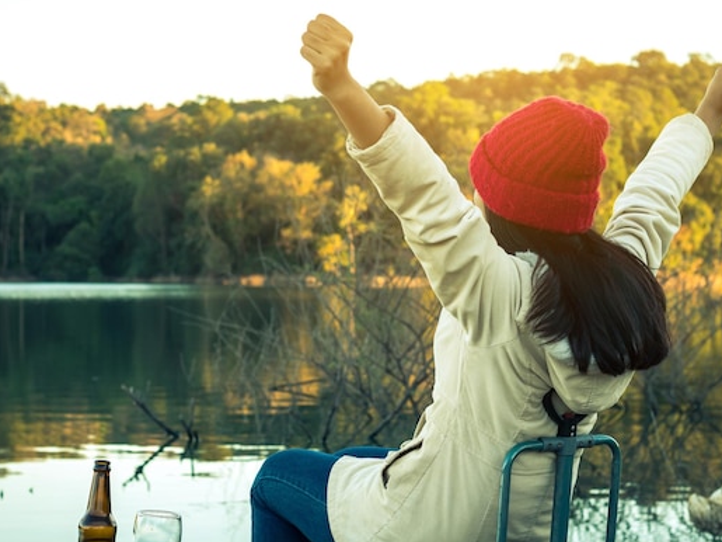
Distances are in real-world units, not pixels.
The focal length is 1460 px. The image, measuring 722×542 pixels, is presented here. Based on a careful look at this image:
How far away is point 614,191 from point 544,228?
150 ft

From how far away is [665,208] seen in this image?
247 centimetres

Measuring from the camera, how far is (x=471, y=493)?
220 centimetres

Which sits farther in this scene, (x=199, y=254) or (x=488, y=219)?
(x=199, y=254)

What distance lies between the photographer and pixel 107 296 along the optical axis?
4405 cm

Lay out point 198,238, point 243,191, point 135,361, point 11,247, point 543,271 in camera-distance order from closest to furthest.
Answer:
point 543,271, point 135,361, point 243,191, point 198,238, point 11,247

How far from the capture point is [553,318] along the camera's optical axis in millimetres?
2081

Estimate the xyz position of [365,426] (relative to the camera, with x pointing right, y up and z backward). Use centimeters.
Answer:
(3, -110, -1034)

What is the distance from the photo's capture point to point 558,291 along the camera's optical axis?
2.09 metres

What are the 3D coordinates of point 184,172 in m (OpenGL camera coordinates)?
(-7.90, 4.42, -65.27)

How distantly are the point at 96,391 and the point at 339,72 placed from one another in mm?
12380

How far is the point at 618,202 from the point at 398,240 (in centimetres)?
764

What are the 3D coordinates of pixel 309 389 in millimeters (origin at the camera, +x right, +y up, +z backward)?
(-483, -1103, -13587)

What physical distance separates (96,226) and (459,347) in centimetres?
6811

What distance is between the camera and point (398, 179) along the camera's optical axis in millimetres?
1979

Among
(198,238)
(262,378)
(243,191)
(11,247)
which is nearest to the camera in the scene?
(262,378)

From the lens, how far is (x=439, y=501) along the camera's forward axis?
219cm

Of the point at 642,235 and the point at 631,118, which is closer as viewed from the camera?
the point at 642,235

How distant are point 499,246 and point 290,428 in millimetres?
8410

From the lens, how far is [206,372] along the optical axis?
15.9 m

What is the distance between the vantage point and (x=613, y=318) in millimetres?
2141

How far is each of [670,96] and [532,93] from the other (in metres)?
7.04

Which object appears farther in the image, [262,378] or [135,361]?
[135,361]
